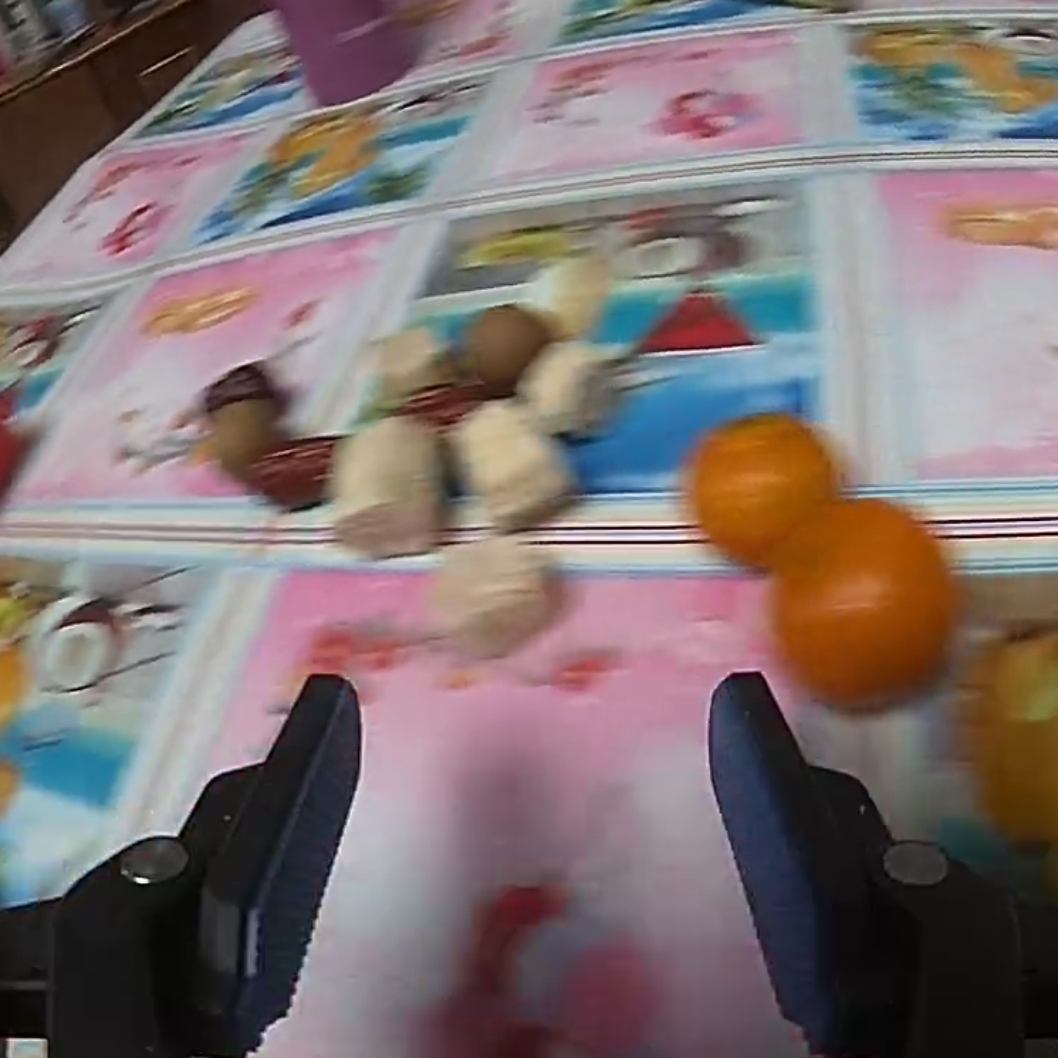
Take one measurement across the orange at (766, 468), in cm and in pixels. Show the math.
Real size ≈ 2.8 cm
Opposite edges: (704, 533), (808, 426)
Size in pixels = √((808 − 704)² + (533 − 426)²) = 149 px
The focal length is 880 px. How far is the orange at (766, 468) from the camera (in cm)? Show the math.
Distance = focal length × real size / size in pixels = 880 × 2.8 / 149 = 16.5 cm
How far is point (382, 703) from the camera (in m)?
0.17
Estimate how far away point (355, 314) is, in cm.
27.8
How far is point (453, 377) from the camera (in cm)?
21.8
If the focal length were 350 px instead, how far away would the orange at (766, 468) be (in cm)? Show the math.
Distance = focal length × real size / size in pixels = 350 × 2.8 / 149 = 6.6 cm
